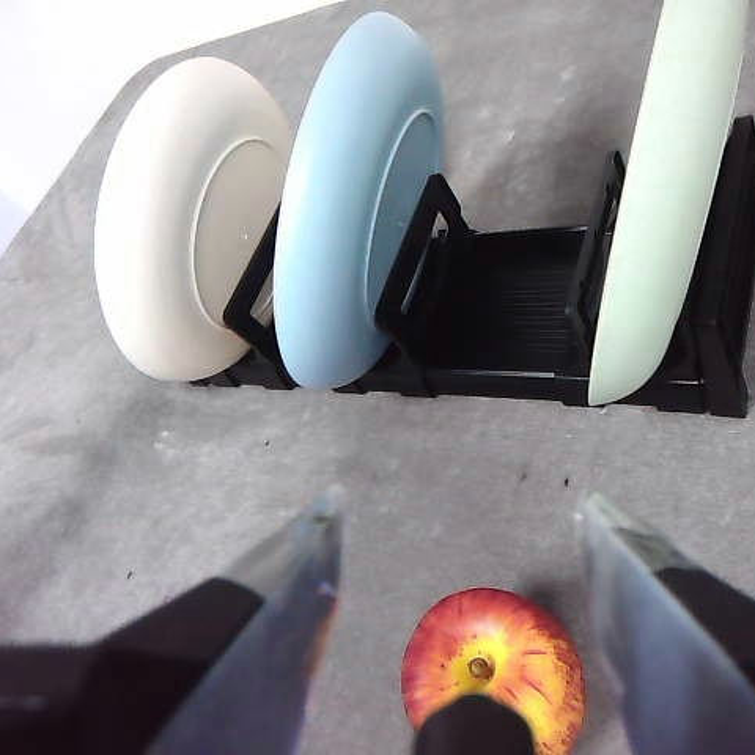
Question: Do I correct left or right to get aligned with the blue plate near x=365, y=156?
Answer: left

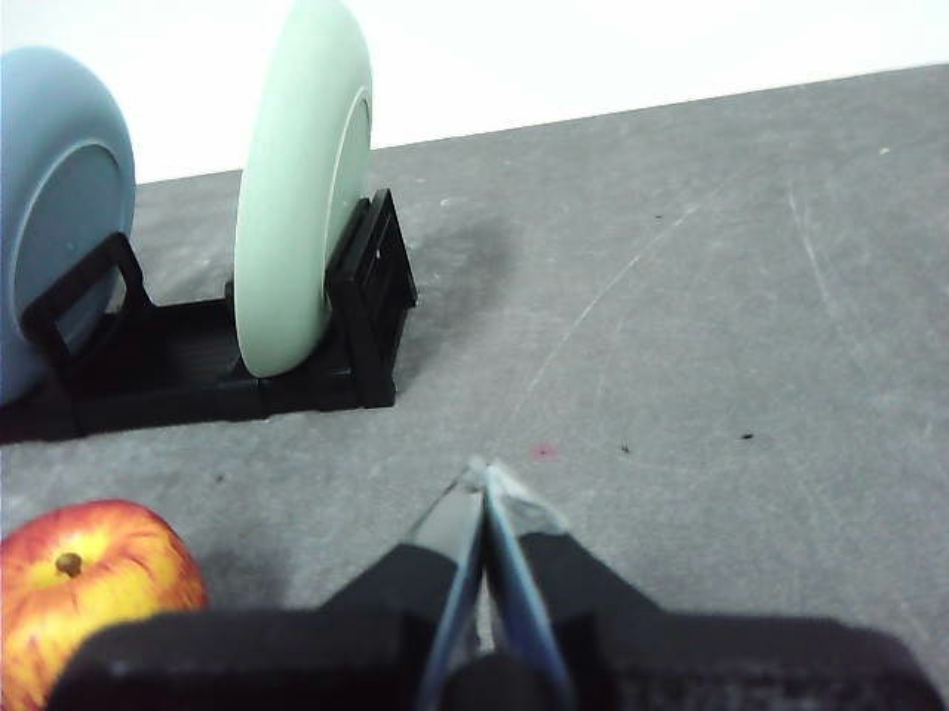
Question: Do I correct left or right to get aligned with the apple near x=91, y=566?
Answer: left

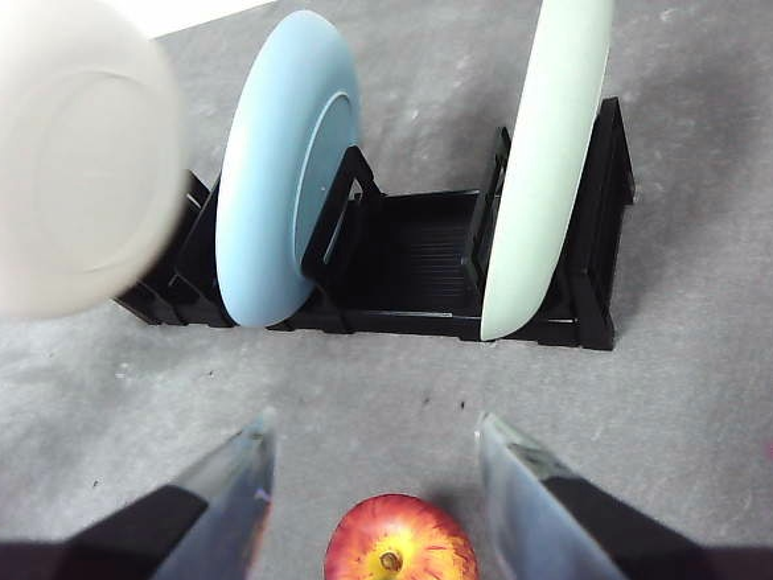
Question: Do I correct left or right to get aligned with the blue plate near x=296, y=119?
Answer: left

